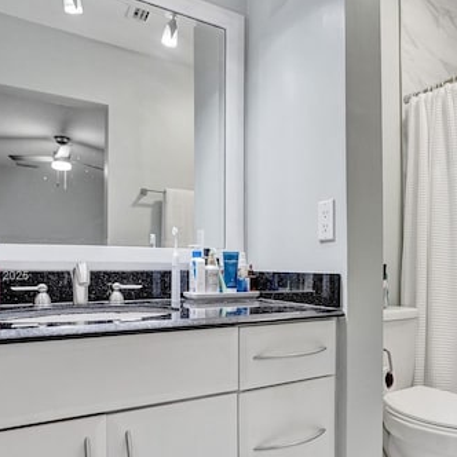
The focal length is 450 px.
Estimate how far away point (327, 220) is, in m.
1.375
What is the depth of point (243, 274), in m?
1.635
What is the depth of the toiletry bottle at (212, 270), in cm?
159.8
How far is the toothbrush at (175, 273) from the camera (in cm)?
152.5
